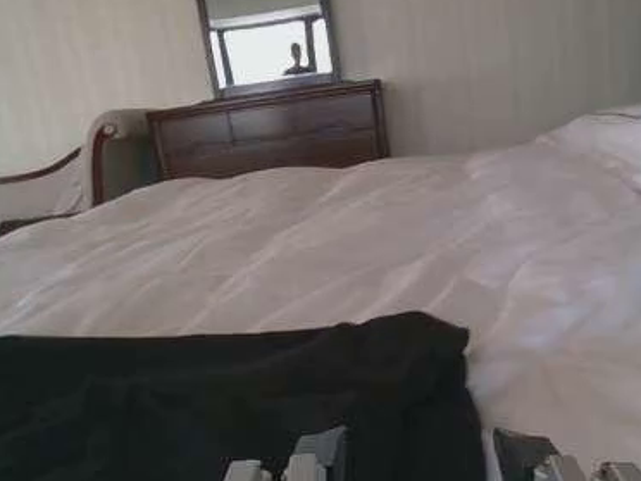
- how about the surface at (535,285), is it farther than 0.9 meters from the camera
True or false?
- False.
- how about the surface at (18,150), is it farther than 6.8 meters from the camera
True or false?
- False.
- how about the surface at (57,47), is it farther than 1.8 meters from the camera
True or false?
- True.
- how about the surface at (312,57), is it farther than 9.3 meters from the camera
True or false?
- False.
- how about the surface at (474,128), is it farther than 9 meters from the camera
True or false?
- False.
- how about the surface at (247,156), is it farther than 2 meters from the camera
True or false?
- True.
